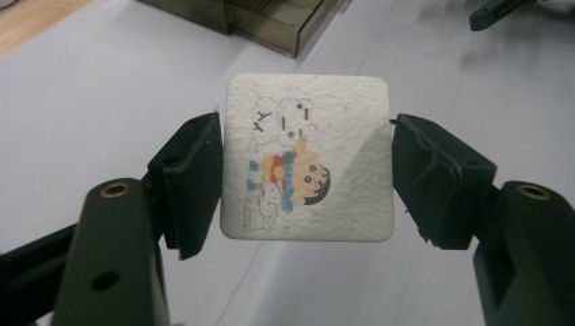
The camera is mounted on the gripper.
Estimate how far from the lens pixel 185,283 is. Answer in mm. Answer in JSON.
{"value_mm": 181}
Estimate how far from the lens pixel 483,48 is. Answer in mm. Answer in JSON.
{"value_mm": 311}
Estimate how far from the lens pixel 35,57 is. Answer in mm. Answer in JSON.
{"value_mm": 277}
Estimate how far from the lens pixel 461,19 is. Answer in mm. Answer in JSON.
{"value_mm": 336}
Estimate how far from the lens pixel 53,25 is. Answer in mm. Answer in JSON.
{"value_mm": 324}
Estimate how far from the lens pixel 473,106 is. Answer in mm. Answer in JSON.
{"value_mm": 266}
